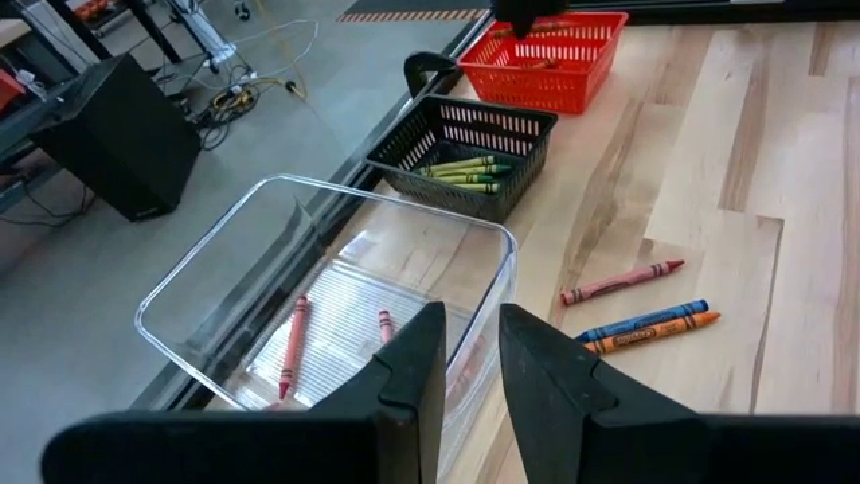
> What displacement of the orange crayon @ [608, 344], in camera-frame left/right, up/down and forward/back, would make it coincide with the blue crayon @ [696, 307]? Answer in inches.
right 2.3 in, up 1.0 in, back 0.1 in
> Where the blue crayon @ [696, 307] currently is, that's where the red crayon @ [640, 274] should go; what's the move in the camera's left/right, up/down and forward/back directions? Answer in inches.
right 1.0 in, down 0.8 in, back 1.1 in
